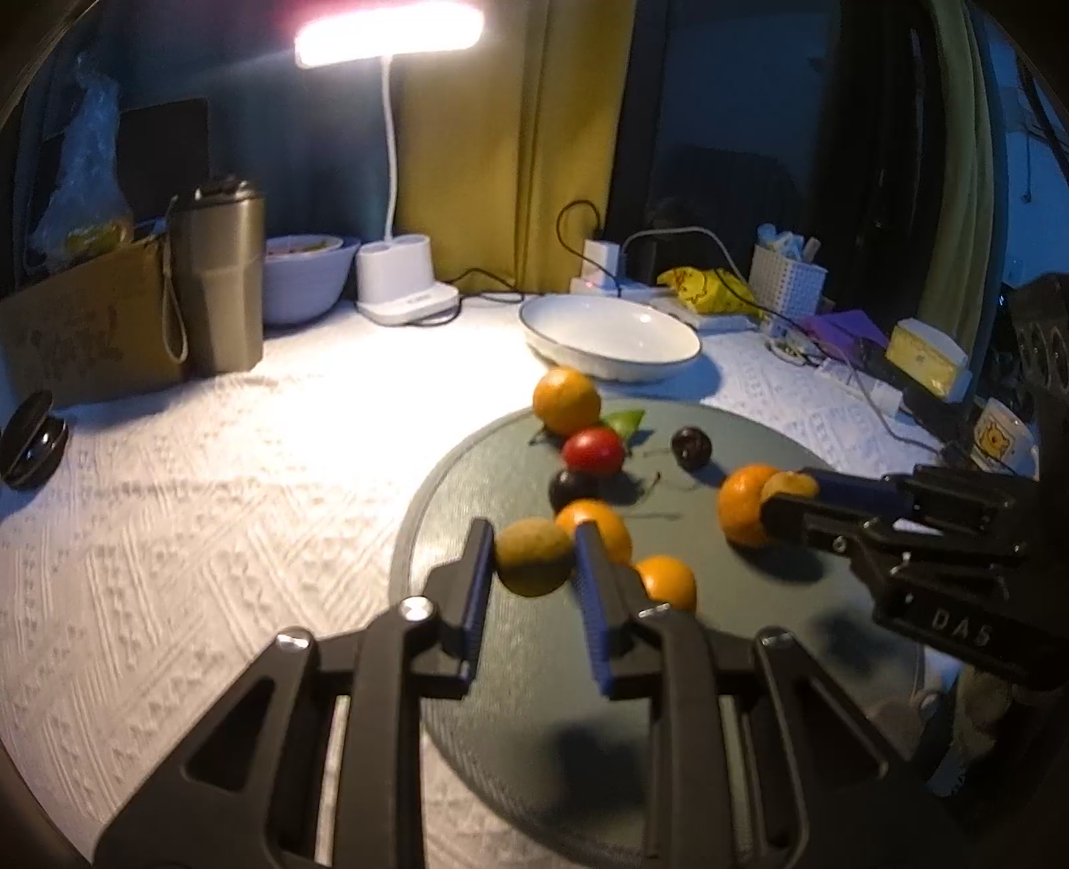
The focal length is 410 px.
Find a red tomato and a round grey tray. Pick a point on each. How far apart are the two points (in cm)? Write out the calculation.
Red tomato: at (595, 450), depth ≈ 21.9 cm
Round grey tray: at (554, 755), depth ≈ 11.0 cm
Gap across the image ≈ 10.6 cm
Depth gap = 21.9 − 11.0 = 10.9 cm
Total distance = √(gap across the image² + depth gap²) = √(10.6² + 10.9²) = 15.2 cm
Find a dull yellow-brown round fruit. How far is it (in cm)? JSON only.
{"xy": [536, 553], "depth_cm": 11.1}
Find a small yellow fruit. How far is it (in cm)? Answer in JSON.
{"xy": [666, 577], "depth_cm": 14.3}
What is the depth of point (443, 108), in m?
0.342
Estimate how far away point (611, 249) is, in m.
0.484
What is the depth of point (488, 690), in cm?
12.9
